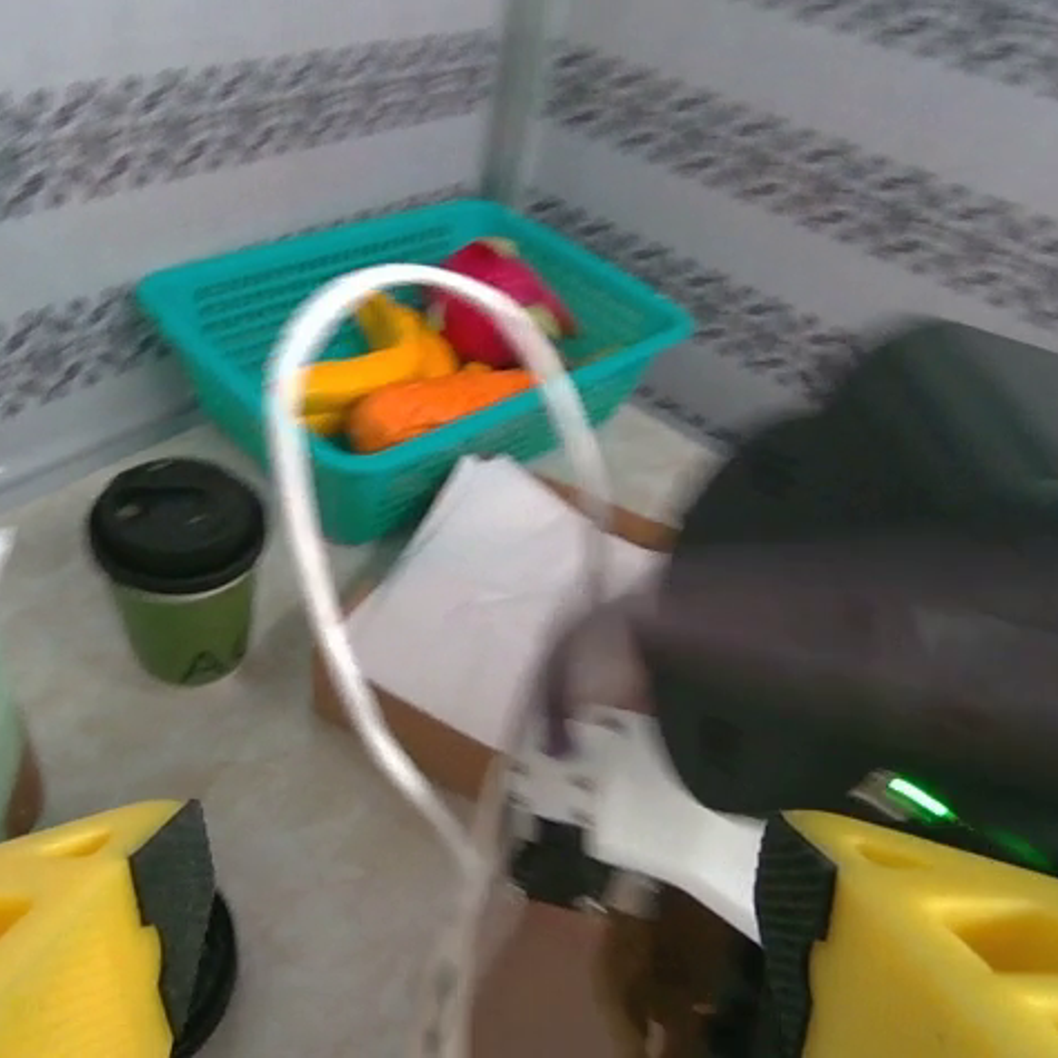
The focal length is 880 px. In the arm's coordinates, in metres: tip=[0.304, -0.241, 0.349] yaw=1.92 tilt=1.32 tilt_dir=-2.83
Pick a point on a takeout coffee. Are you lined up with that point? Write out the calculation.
Takeout coffee: pixel (184, 572)
Spot straight below the gripper: below the picture
Gap right in the picture ≈ -0.111 m
Gap up in the picture ≈ 0.253 m
Picture right, in the arm's axes = (cos(yaw), sin(yaw)) = (cos(1.92), sin(1.92)) = (-0.342, 0.940)
Picture up, in the arm's axes = (-sin(yaw), cos(yaw)) = (-0.940, -0.342)
Move = gap right × picture right + gap up × picture up = -0.111 × (-0.342, 0.940) + 0.253 × (-0.940, -0.342) = (-0.200, -0.191) m
New position = tip + move = (0.304, -0.241) + (-0.200, -0.191) = (0.104, -0.432) m
Distance to move = √((-0.200)² + (-0.191)²) = 0.277 m
Lined up (within 0.02 m)? 0.277 ≥ 0.02, so no
